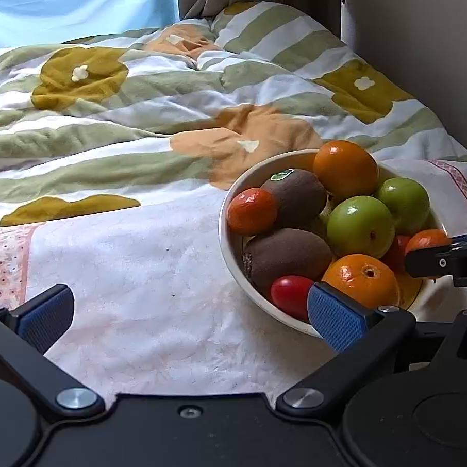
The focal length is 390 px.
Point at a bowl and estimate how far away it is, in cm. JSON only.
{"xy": [429, 297], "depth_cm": 24.8}
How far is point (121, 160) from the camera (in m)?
0.69
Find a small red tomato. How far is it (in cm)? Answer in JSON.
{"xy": [289, 290], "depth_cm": 24.2}
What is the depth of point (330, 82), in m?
0.91
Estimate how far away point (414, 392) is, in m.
0.06
